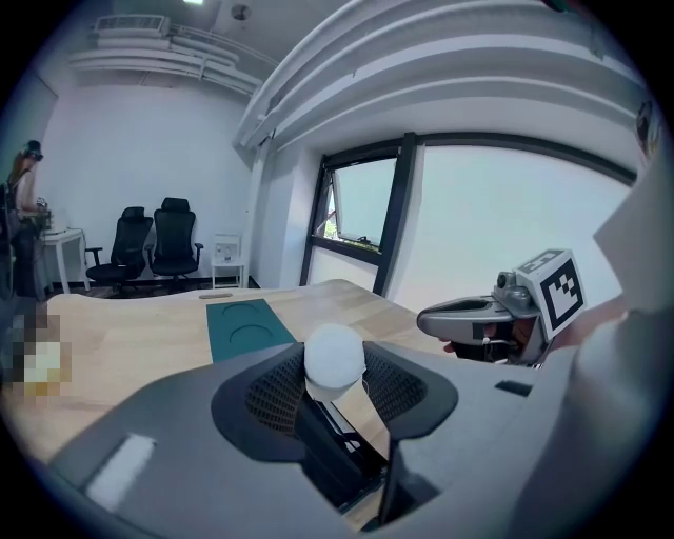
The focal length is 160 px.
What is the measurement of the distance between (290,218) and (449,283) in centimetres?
141.9

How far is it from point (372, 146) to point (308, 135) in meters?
0.65

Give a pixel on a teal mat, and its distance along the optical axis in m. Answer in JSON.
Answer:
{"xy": [243, 326], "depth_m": 0.286}

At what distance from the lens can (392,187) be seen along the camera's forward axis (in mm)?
1006

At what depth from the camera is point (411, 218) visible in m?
1.00

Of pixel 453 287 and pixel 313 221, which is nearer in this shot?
pixel 453 287

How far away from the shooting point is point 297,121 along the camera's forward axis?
1.21 metres

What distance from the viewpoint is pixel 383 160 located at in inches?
44.56

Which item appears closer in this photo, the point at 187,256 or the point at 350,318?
the point at 350,318

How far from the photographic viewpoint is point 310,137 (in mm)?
1233

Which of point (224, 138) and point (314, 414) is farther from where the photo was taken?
point (224, 138)

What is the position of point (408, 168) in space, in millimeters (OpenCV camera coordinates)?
(471, -646, 892)

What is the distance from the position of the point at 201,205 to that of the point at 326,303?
2227 millimetres

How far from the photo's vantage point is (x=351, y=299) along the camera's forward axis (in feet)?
2.30

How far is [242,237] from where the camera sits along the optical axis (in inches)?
80.99

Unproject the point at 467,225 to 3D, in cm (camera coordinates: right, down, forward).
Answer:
(76.6, -24.5, 76.2)

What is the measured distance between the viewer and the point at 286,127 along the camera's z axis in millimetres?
1334

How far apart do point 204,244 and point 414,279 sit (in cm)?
249.7
